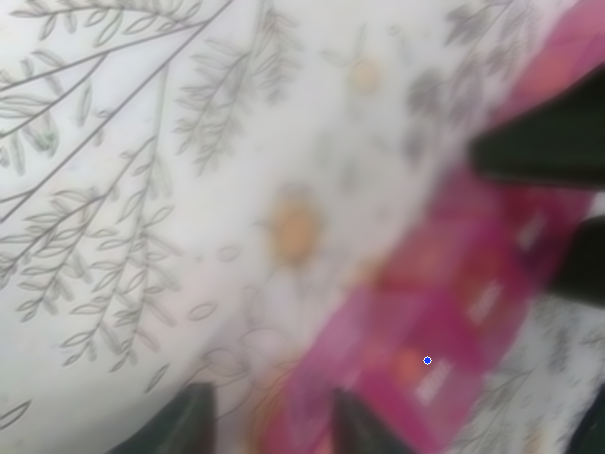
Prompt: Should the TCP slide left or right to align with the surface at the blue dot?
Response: right

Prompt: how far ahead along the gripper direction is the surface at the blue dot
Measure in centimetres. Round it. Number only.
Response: 2

